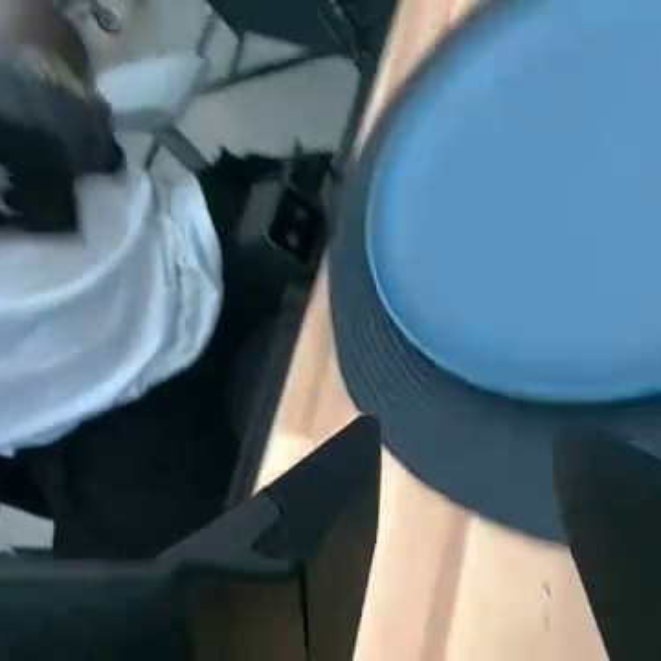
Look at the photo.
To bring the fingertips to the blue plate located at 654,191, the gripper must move 10.8cm to the right, 2.0cm up and 19.7cm forward.
